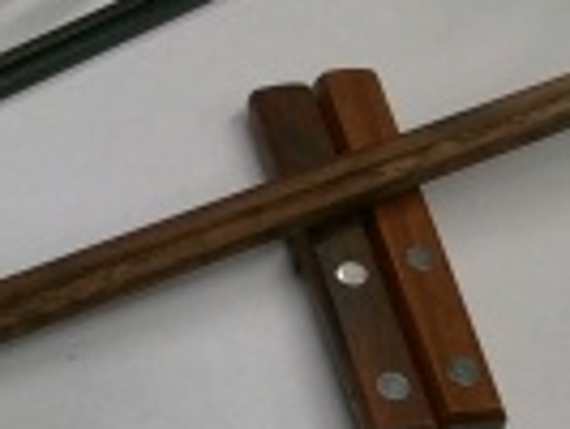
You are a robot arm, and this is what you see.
<question>Depth to the spot at 447,336, please.
A. 18.0 centimeters
B. 8.9 centimeters</question>
<answer>A.</answer>
<question>How far is the spot at 147,302 located from the spot at 512,383?
A. 3.3 centimeters
B. 2.2 centimeters
C. 7.5 centimeters
D. 5.0 centimeters</question>
<answer>C.</answer>
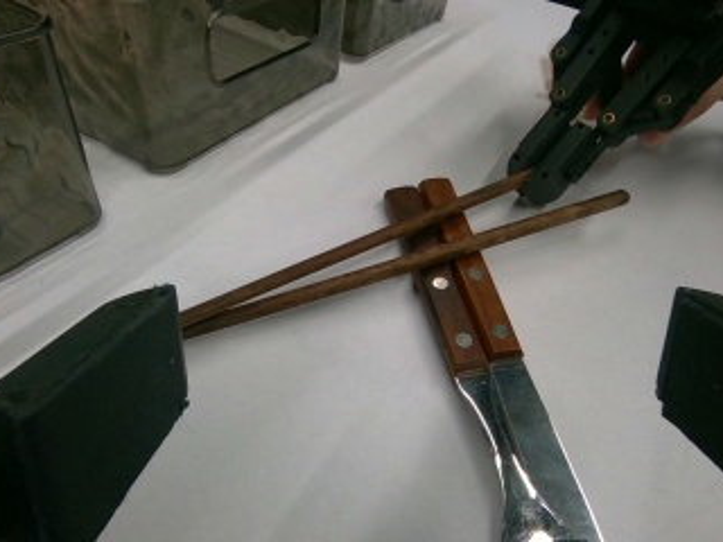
<question>Depth to the spot at 362,412, please.
A. 7.2 centimeters
B. 15.8 centimeters</question>
<answer>B.</answer>
<question>How far is the spot at 177,274 located from the spot at 362,412?
A. 12.9 centimeters
B. 8.8 centimeters
C. 18.8 centimeters
D. 27.6 centimeters</question>
<answer>B.</answer>
